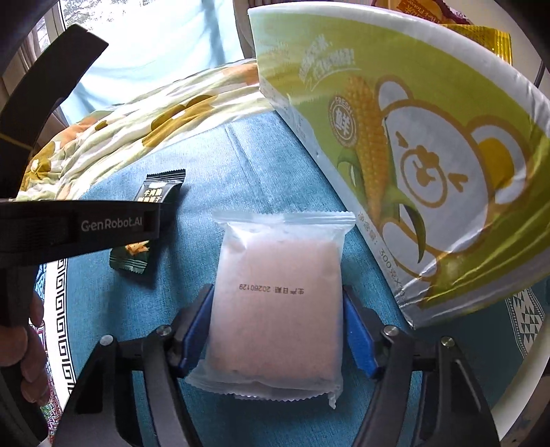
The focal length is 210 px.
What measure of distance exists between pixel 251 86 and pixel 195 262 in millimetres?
732

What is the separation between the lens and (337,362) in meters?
0.09

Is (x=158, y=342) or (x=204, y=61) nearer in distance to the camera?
(x=158, y=342)

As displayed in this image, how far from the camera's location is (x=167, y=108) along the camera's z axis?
23.46 inches

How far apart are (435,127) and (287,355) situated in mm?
120

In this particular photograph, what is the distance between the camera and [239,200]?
174mm

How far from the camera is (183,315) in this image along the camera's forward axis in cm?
8.5

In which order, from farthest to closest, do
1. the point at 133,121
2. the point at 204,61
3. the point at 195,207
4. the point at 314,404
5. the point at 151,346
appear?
the point at 204,61, the point at 133,121, the point at 195,207, the point at 314,404, the point at 151,346

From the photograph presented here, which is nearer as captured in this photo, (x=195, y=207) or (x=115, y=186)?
(x=195, y=207)

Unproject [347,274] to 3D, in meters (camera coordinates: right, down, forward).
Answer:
(0.049, 0.027, 0.137)

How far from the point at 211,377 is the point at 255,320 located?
37 mm

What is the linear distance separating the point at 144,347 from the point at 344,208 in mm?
160

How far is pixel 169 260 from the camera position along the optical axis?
0.15 meters

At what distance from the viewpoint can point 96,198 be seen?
0.20 m

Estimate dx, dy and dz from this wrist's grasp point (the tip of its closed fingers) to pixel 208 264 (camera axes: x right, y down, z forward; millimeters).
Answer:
(-50, -14, 19)

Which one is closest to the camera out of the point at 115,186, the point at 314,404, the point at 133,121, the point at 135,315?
the point at 314,404

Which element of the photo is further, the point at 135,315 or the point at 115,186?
the point at 115,186

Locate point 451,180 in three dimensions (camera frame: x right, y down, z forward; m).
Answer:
(0.075, -0.023, 0.064)

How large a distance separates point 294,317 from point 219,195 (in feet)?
0.41

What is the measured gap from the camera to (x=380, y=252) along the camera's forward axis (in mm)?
128

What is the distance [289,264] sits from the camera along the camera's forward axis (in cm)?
10.9

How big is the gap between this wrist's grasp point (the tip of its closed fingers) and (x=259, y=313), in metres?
0.03

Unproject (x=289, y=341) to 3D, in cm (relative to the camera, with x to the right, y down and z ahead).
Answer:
(0.6, 4.9, 8.9)

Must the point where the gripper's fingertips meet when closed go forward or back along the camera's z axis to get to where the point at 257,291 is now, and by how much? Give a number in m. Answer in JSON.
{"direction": "back", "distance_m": 0.027}

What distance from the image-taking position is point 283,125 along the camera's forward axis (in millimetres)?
220

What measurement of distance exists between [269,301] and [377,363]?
0.06 meters

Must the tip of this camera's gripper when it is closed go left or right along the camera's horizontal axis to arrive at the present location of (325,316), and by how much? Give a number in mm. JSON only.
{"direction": "right", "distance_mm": 23}
